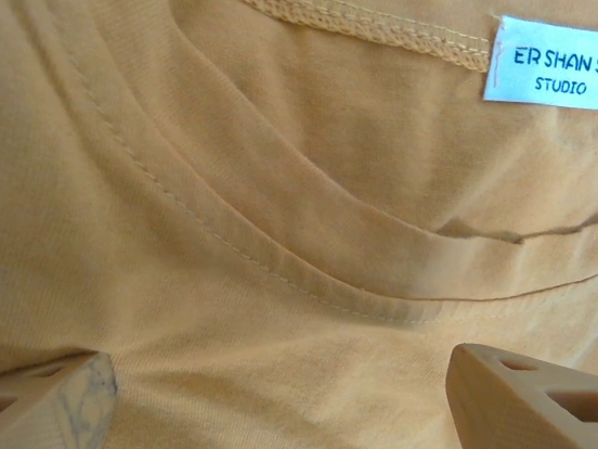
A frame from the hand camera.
Operator: Tool tip moves 0.04 m along its heading. Still short of the collar at 284,264 afterwards?
Robot: Nope
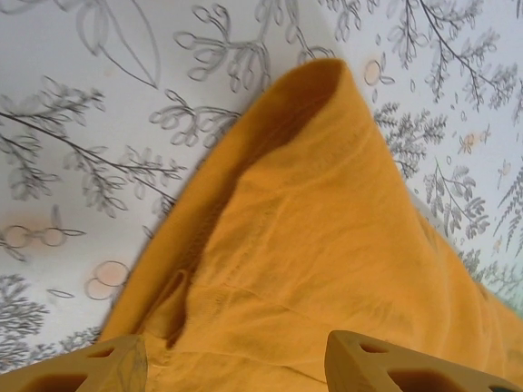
Operator: Tool tip moves 0.027 m along its heading. Still short of the t-shirt at 305,226 afterwards?
Robot: Yep
